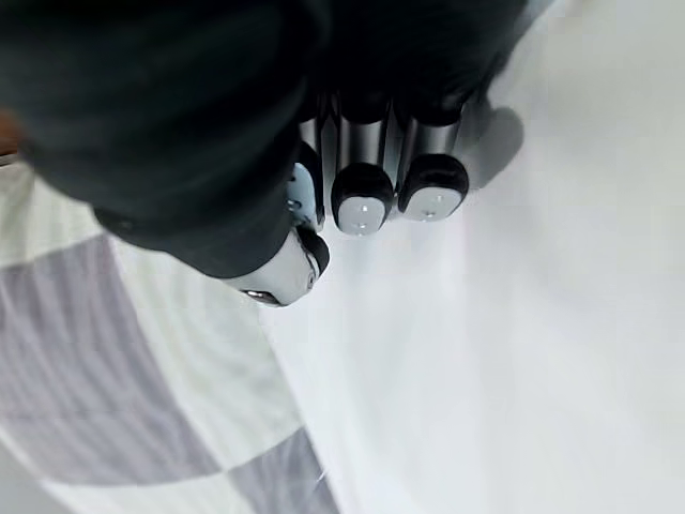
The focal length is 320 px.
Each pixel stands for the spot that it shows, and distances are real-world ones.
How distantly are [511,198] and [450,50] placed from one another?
0.07 m

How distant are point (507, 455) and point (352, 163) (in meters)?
0.17

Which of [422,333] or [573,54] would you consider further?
[422,333]

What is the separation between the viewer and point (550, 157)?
112 mm

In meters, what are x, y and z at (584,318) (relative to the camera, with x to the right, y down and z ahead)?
(0.096, 0.019, 0.124)

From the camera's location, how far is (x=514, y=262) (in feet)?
0.45

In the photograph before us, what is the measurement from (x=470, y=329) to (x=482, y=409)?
0.149ft

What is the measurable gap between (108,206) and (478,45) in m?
0.09

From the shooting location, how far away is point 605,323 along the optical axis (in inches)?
4.70

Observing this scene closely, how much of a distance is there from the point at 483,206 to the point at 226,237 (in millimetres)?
109

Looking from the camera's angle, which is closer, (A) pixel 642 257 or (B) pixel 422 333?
(A) pixel 642 257

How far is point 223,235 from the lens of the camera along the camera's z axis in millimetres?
72

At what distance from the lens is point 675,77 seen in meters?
0.08

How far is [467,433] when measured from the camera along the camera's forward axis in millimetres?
178

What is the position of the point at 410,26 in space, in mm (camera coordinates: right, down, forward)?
(17, -53, 71)

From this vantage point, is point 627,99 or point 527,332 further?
point 527,332

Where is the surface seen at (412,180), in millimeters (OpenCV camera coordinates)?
(22, -25, 89)

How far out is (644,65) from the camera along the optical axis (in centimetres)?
8.6

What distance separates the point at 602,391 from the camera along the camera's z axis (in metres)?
0.13

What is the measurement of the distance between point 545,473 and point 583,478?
17mm

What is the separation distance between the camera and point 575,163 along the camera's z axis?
0.11m
